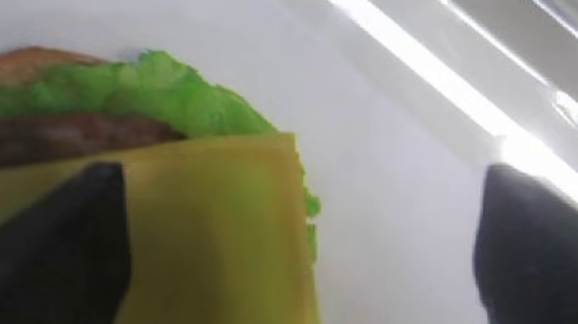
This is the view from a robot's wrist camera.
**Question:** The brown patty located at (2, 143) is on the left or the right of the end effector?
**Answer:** left

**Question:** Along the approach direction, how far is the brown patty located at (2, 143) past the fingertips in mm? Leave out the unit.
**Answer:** 48

